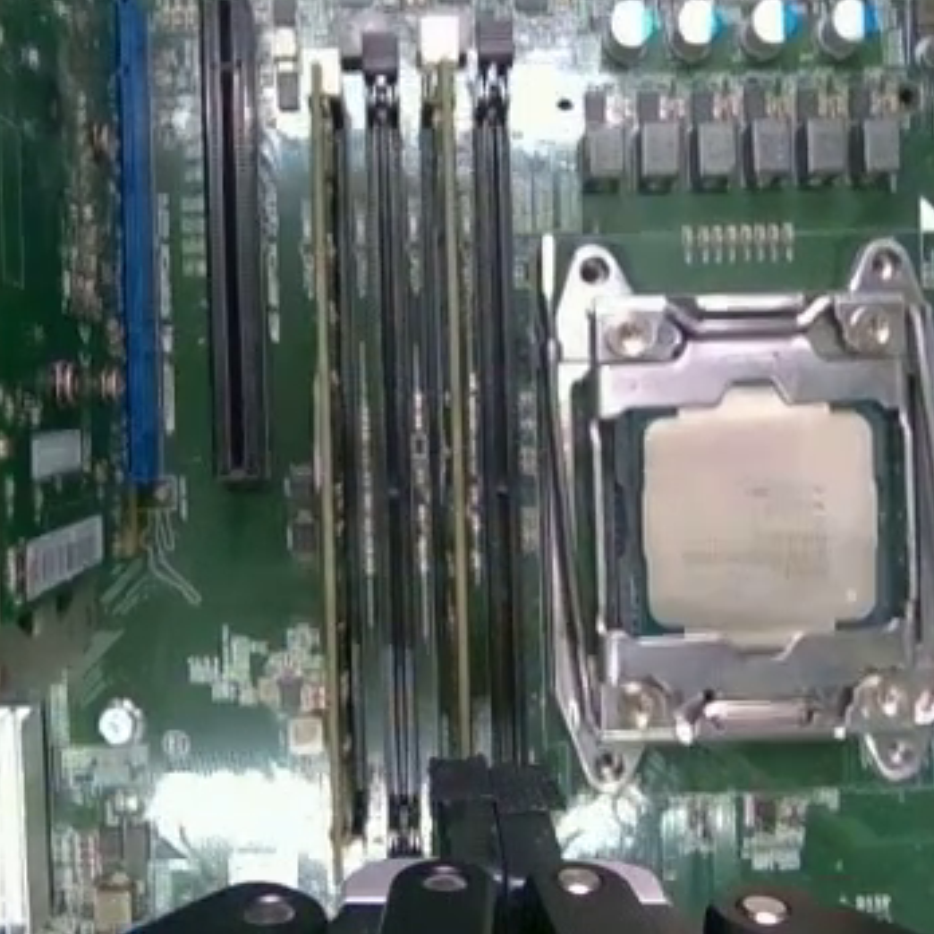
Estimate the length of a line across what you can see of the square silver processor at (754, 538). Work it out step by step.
Physical span ≈ 8.3 cm
Edges: (748, 296), (760, 736)
Span in the image = sqrt((760 - 748)^2 + (736 - 296)^2) = 440 px
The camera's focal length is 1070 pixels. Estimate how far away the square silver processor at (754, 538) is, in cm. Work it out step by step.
Depth = focal length * physical span / span in the image = 1070 * 8.3 / 440 = 20.2 cm
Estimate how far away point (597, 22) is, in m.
0.20
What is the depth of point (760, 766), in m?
0.20
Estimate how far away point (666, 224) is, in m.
0.20
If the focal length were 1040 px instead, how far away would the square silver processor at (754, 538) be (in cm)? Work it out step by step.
Depth = focal length * physical span / span in the image = 1040 * 8.3 / 440 = 19.6 cm
